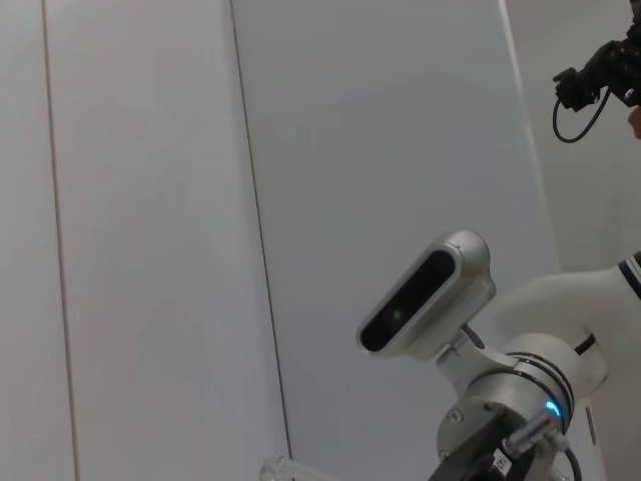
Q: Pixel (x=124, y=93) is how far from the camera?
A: 63.4 cm
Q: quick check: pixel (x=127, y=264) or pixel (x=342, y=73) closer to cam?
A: pixel (x=127, y=264)
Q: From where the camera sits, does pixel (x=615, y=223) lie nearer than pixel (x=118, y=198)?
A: no
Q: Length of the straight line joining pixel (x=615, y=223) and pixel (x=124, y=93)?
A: 151.1 cm
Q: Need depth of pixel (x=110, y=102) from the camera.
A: 61.0 cm
